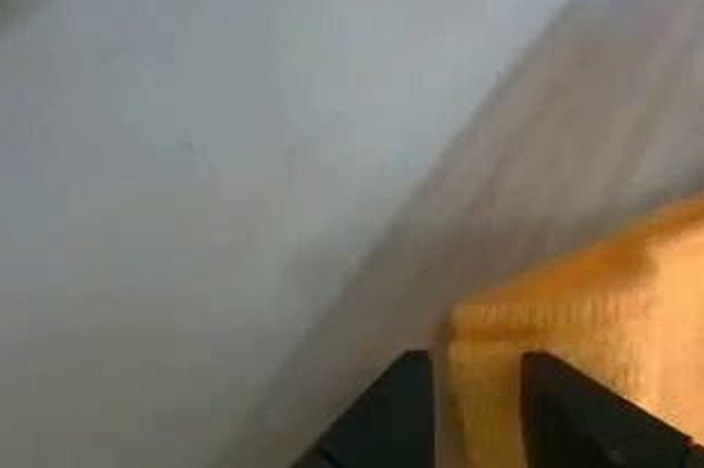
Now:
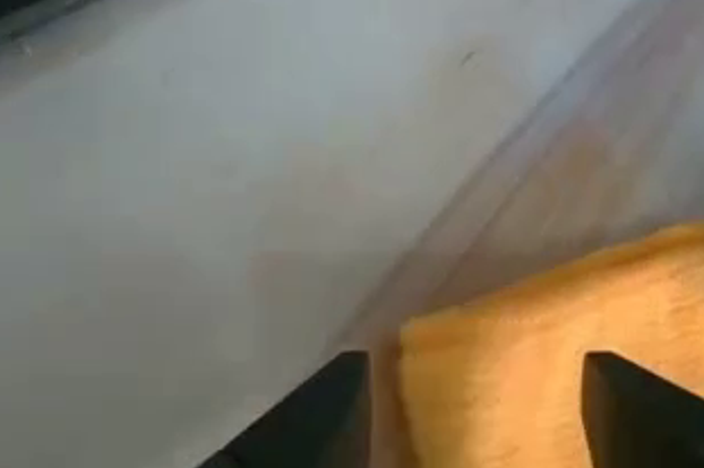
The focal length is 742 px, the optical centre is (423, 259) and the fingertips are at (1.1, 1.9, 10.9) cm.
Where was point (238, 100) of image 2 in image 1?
[186, 69]
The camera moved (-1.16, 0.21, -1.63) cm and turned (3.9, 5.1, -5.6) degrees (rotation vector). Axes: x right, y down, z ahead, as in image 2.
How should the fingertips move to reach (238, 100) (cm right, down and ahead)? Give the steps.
Match in image 1: (186, 69)
Lens distortion: small
Without the rotation = (186, 69) rotated by (-3.9, -5.1, 5.6) degrees = (133, 91)
Disparity in x = 133 - 238 = -105 px
Pixels from centre = 133 - 423 = -290 px
Depth = (focal length * move right - pixels from centre * move ahead) / disparity = (742 * (-1.16) - (-290) * (-1.63)) / (-105) = (-860.72 - 472.7) / (-105) = -1333.42 / (-105) = 12.7 cm
Right of the camera = (x - centre x) * depth / focal length = (238 - 423) * 12.7 / 742 = -3.2 cm
Down from the camera = (y - centre y) * depth / focal length = (100 - 259) * 12.7 / 742 = -2.7 cm
From the fingertips = (right, down, depth) - fingertips = (-3.2, -2.7, 12.7) - (1.1, 1.9, 10.9) = (-4.3, -4.6, 1.8) cm
Between the fingers? no
